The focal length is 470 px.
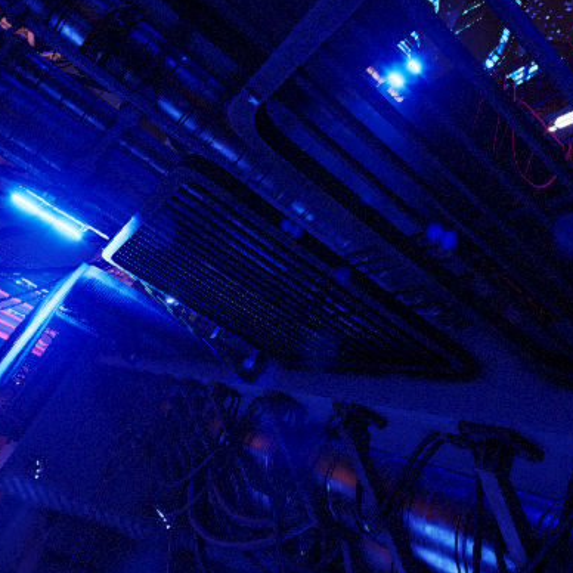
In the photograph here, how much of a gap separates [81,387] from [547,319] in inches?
664

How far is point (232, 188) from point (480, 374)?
6.50 ft

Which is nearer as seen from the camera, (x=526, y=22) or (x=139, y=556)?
(x=526, y=22)

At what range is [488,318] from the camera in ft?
7.50

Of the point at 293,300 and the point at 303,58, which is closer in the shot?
the point at 303,58

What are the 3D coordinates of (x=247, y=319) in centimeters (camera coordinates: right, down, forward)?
(-33, 28, 462)

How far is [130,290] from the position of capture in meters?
6.03

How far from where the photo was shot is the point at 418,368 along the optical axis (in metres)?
3.44

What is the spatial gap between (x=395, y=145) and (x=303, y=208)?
279 centimetres

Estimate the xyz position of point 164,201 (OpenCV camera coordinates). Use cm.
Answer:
(-69, -51, 285)

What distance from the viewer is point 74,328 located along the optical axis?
47.2 ft

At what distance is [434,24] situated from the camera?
106 centimetres

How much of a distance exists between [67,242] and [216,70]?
78.9m

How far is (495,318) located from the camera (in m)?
2.31

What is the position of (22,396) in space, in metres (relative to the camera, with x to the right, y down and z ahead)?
(-9.19, 3.74, 19.12)

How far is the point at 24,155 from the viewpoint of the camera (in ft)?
28.9

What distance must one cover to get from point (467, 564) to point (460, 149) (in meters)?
8.85

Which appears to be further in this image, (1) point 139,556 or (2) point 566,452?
(1) point 139,556

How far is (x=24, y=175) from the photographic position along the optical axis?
146 ft

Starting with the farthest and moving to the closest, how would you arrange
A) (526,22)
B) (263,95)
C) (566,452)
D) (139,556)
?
(139,556) → (566,452) → (263,95) → (526,22)

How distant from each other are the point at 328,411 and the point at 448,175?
14.7 feet

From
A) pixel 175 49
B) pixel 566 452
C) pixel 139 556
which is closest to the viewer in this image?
pixel 566 452

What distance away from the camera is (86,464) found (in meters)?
19.4
